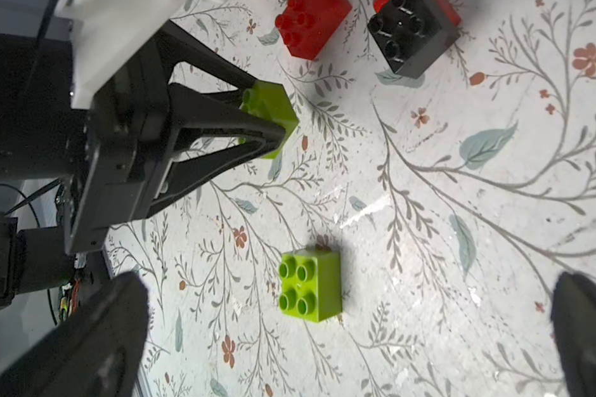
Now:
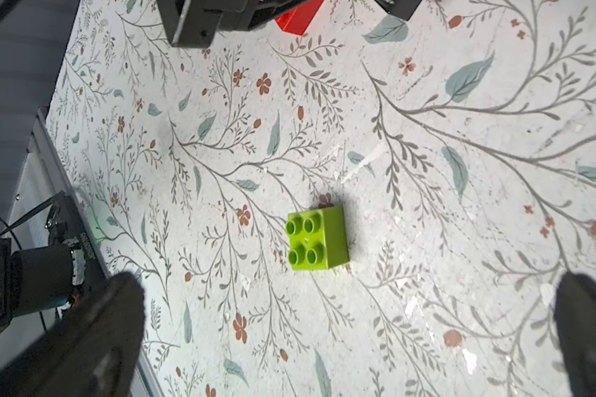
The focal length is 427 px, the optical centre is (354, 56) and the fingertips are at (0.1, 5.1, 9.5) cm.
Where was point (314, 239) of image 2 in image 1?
[307, 288]
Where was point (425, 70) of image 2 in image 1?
[439, 125]
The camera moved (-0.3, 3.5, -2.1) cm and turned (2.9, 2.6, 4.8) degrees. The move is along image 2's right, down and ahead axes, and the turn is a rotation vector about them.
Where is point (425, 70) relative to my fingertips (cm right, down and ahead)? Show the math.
Match in image 1: (439, 125)
Lens distortion: small
Corrected for the turn = (439, 125) rotated by (-2.9, -2.6, -4.8) degrees = (426, 140)
Shift in y = 140 - 70 = 70 px
Pixels from centre = 140 - 56 = 84 px
Depth = (focal length * move down - pixels from centre * move ahead) / shift = (427 * 3.5 - 84 * (-2.1)) / 70 = (1494.5 - (-176.4)) / 70 = 1670.9 / 70 = 23.9 cm
Right of the camera = (x - centre x) * depth / focal length = (425 - 354) * 23.9 / 427 = 4.0 cm
Down from the camera = (y - centre y) * depth / focal length = (70 - 56) * 23.9 / 427 = 0.8 cm
From the fingertips = (right, down, depth) - fingertips = (4.0, 0.8, 23.9) - (0.1, 5.1, 9.5) = (3.9, -4.3, 14.4) cm
Is that point where the fingertips would close? no
